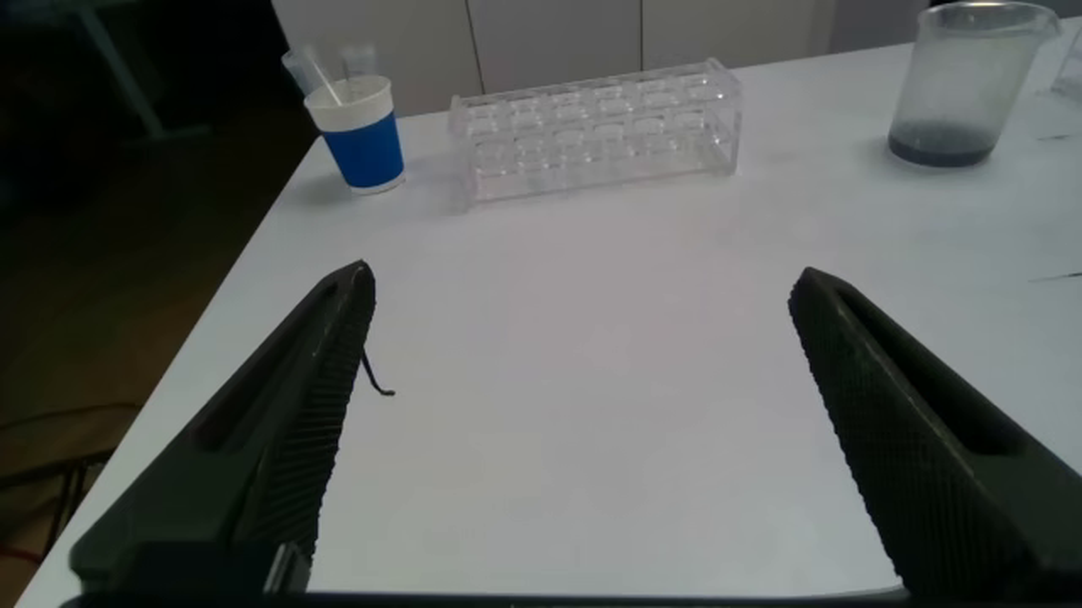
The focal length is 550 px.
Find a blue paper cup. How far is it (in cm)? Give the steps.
Location: (359, 129)
Endpoints: (345, 81), (364, 193)
Apparent size = sqrt((364 - 345)^2 + (193 - 81)^2) = 114 px
True size ≈ 10.0 cm
Depth = focal length * true size / apparent size = 550 * 10.0 / 114 = 48.2 cm
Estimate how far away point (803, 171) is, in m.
0.45
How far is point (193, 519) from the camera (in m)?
0.06
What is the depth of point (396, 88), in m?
1.29
